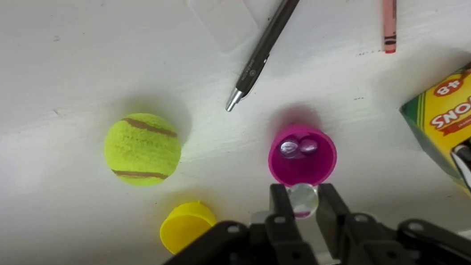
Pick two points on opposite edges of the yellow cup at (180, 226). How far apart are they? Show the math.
Actual span ≈ 5.9 cm
Edges: (161, 241), (207, 206)
Span in pixels = √((207 - 161)² + (241 - 206)²) = 58 px
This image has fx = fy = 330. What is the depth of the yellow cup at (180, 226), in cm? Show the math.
Distance = focal length × actual span / span in pixels = 330 × 5.9 / 58 = 33.6 cm
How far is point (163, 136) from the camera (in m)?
0.265
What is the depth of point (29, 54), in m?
0.278
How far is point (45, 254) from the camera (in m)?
0.392
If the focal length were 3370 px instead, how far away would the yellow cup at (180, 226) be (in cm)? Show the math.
Distance = focal length × actual span / span in pixels = 3370 × 5.9 / 58 = 342.8 cm
